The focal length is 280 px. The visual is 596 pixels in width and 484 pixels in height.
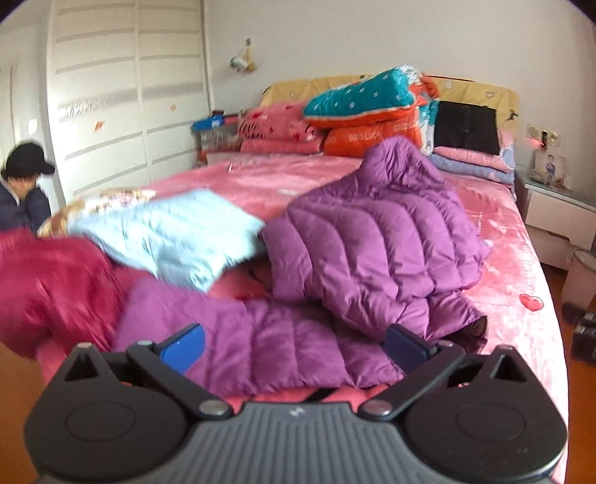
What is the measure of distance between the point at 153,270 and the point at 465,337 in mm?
446

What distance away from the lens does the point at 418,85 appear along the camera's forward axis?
3.530ft

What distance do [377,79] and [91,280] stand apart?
128.4 centimetres

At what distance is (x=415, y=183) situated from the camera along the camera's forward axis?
51.7cm

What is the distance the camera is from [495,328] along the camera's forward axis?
30.9 centimetres

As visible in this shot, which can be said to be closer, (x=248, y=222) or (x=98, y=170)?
(x=248, y=222)

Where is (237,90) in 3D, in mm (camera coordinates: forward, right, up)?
(2145, -507, 1542)

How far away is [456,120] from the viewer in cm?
108.4

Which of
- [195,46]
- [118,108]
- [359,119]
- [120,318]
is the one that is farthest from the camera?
[195,46]

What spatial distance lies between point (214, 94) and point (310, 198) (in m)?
2.427

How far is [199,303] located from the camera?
0.315 meters

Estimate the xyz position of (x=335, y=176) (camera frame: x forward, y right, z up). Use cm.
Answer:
(102.7, 16.0, 32.4)

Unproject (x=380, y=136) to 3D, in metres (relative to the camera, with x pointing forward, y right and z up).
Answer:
(1.178, 0.412, 0.586)

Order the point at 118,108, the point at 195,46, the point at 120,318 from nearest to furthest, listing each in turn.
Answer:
the point at 120,318 → the point at 118,108 → the point at 195,46

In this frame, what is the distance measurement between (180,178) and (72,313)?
3.703 ft

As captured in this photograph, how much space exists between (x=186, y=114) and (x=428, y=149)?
2165mm

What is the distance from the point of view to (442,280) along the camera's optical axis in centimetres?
32.6

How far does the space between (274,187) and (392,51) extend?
1.382 m

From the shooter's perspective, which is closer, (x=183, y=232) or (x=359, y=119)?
(x=183, y=232)

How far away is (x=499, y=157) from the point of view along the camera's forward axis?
99.1 cm

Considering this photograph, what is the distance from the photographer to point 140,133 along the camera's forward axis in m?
1.927

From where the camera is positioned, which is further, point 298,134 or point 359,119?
point 298,134

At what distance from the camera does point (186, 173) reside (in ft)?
4.319
